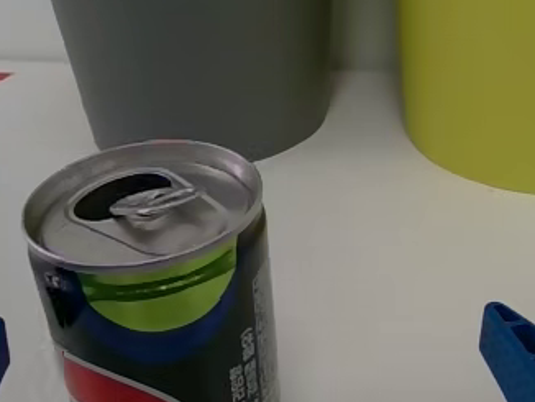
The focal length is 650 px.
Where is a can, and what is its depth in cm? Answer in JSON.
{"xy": [160, 363], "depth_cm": 12.8}
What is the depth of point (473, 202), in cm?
32.0
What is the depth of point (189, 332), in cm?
12.7
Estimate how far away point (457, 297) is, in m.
0.26
